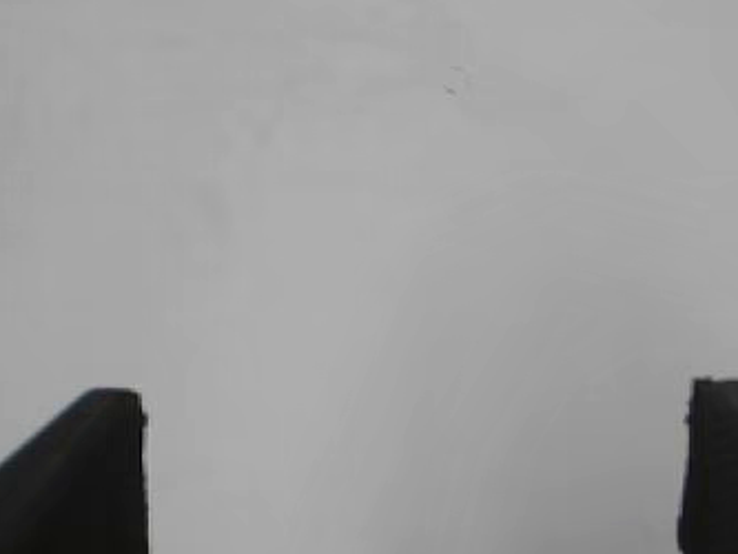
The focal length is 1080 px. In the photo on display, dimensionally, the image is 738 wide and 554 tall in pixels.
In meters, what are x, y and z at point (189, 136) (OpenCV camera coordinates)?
(-0.076, -0.060, 0.466)

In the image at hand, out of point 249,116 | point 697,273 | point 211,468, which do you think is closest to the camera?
point 211,468

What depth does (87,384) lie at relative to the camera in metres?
0.399

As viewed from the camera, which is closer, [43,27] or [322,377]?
[322,377]

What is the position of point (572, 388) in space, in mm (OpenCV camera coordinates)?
(74, 41, 393)

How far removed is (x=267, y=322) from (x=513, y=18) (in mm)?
197

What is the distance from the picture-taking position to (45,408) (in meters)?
0.395

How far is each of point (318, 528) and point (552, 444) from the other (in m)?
0.086

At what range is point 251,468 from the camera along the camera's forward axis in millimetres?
379

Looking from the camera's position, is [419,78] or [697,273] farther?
[419,78]

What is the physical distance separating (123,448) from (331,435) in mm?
277

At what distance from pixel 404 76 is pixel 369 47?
0.079 feet

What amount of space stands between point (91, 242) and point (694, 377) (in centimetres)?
23.7

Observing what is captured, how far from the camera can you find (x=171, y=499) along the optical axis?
0.374 m

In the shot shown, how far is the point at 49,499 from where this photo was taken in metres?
0.095

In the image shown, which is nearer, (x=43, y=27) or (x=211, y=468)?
(x=211, y=468)

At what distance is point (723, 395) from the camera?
0.111 meters

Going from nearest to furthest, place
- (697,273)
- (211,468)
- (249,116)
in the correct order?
(211,468)
(697,273)
(249,116)

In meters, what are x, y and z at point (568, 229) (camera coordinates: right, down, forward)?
(0.080, -0.019, 0.434)

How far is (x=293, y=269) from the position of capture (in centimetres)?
42.6

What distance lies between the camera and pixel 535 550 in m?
0.360

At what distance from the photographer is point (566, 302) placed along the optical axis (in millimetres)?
414

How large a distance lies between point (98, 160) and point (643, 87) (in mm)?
239
